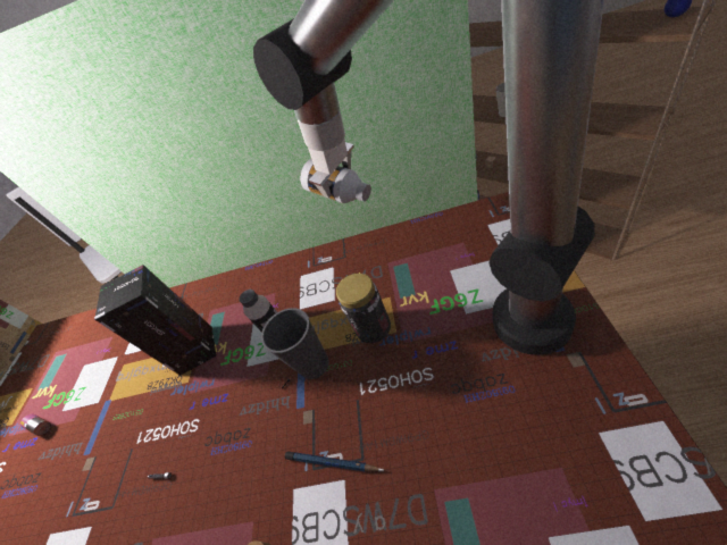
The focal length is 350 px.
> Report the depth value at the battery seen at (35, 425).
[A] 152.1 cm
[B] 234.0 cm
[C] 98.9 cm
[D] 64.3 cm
[D]
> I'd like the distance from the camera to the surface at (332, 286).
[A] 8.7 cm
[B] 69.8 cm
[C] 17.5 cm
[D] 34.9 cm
[B]
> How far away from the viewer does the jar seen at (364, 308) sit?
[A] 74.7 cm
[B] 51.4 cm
[B]
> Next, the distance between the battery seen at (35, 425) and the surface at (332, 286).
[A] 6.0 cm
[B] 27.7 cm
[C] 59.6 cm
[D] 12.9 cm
[C]
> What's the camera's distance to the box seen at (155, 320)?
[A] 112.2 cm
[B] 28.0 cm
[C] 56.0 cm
[C]
